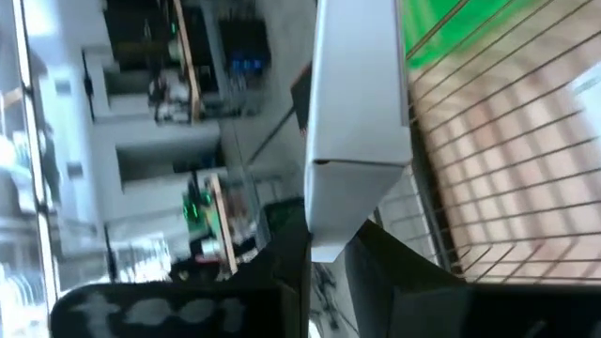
measured depth of the surface at 38,316 (feet)	10.5
the surface at 254,40 camera distance (feet)	10.4
the surface at 55,145 depth (from camera) (feet)	11.4
extra camera distance the surface at 275,102 compared to the surface at 562,17 (feet)	10.1
range to the surface at 532,120 (feet)	0.9
